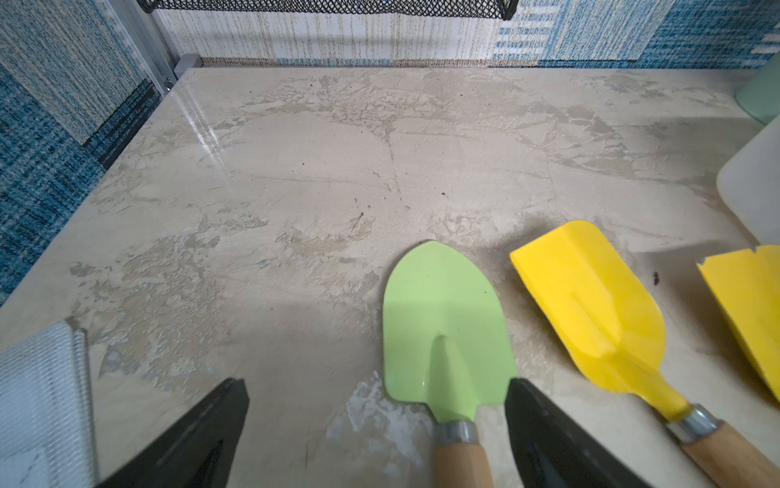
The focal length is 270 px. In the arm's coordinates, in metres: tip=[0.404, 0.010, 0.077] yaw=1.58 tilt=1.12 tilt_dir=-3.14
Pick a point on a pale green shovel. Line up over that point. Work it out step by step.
Pale green shovel: at (443, 321)
Spot straight below the gripper: (377, 411)
Offset right in the image ≈ 0.038 m
Offset up in the image ≈ 0.041 m
Image right, in the arm's axes = (cos(yaw), sin(yaw)) = (cos(1.58), sin(1.58)) = (-0.009, 1.000)
Image up, in the arm's axes = (-sin(yaw), cos(yaw)) = (-1.000, -0.009)
Move = offset right × image right + offset up × image up = 0.038 × (-0.009, 1.000) + 0.041 × (-1.000, -0.009) = (-0.041, 0.038) m
Goal = tip + move = (0.404, 0.010) + (-0.041, 0.038) = (0.363, 0.048) m
Distance to move = √((-0.041)² + 0.038²) = 0.056 m
Lined up already (within 0.02 m)? 0.056 ≥ 0.02, so no
